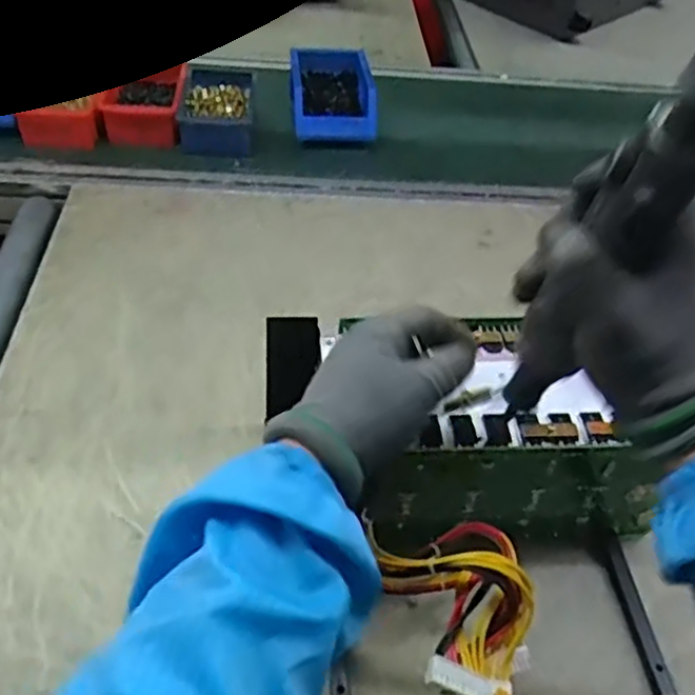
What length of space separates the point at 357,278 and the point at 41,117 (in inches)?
17.39

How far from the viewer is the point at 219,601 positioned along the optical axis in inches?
11.39

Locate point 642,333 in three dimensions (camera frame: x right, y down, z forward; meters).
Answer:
(0.131, -0.006, 0.317)

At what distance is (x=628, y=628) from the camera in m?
0.52

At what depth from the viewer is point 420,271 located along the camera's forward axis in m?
0.79

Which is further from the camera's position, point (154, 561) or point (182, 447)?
point (182, 447)

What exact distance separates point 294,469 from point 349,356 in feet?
0.24

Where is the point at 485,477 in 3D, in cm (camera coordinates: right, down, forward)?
(9.3, 8.8, 48.2)

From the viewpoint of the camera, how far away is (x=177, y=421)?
2.000 ft

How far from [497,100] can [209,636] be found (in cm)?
91.9

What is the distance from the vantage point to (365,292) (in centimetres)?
76.2

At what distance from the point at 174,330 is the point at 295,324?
20.2 centimetres

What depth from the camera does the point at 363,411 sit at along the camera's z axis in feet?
1.21

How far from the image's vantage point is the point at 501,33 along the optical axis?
1246 millimetres

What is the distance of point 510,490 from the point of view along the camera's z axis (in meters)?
0.49

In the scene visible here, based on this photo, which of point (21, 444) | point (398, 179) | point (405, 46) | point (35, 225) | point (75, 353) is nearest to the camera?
point (21, 444)

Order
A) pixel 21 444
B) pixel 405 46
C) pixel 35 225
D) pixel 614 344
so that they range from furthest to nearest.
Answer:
pixel 405 46, pixel 35 225, pixel 21 444, pixel 614 344

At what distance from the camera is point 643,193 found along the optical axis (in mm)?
289

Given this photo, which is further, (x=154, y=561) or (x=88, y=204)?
(x=88, y=204)

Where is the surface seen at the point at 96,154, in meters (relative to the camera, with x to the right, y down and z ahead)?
(-0.318, -0.245, 0.905)

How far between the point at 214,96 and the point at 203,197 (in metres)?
0.19

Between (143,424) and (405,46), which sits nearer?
(143,424)

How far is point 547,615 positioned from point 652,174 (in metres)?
0.34
